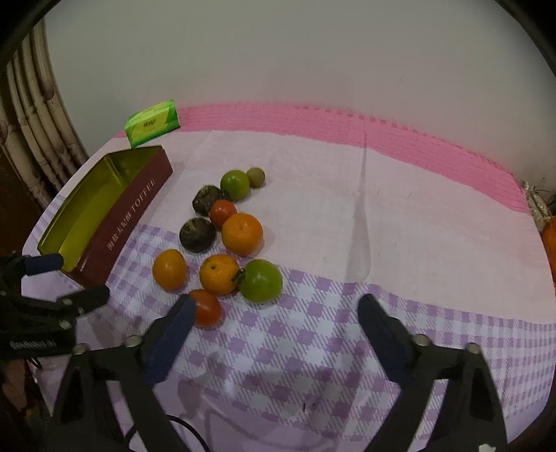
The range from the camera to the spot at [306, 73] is 36 cm.
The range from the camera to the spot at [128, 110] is 53 cm.
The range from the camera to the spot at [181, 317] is 9 cm.
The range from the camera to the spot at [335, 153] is 31 cm.
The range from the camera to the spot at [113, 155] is 30 cm.
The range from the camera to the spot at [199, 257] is 21 cm.
